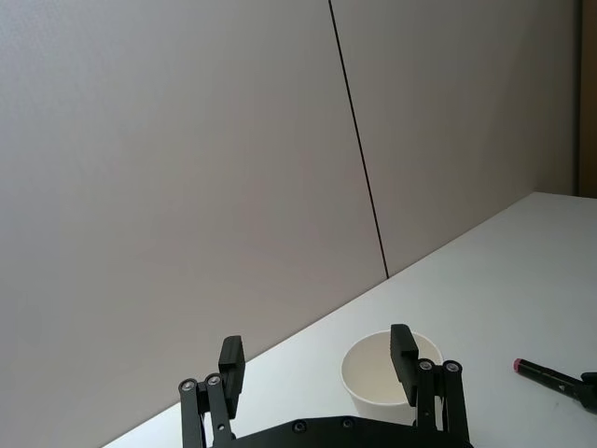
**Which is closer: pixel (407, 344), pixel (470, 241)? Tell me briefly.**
pixel (407, 344)

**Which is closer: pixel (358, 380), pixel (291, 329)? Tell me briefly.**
pixel (358, 380)

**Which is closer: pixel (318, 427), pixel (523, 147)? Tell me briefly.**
pixel (318, 427)

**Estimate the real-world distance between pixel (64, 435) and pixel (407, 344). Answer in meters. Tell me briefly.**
Roughly 0.466 m in a straight line.

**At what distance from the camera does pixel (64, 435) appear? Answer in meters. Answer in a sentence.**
The depth is 0.431 m.

